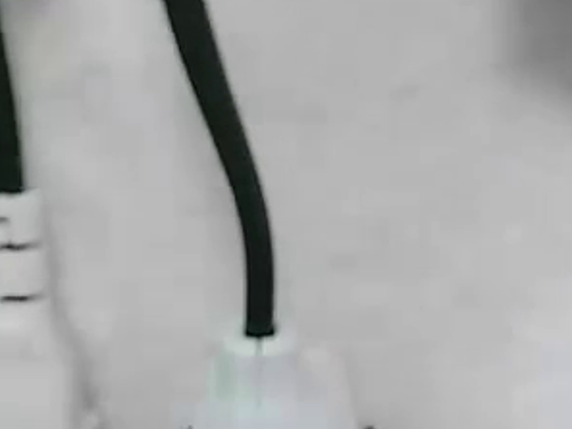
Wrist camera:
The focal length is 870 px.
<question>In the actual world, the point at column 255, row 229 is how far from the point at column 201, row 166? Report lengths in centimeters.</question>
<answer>About 1.1 cm.</answer>
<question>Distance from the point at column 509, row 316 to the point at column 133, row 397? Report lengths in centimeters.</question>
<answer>About 5.3 cm apart.</answer>
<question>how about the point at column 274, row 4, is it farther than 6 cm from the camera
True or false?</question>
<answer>true</answer>
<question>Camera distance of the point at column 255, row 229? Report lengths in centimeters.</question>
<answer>11.1 cm from the camera.</answer>
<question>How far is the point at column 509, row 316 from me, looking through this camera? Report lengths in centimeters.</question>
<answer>It's about 11.8 cm away.</answer>
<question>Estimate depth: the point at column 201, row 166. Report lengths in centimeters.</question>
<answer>It's roughly 10.9 cm from the lens.</answer>
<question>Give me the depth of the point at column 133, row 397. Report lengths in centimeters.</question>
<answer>I'd estimate 12.1 cm.</answer>
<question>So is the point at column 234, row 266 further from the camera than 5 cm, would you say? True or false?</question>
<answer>true</answer>
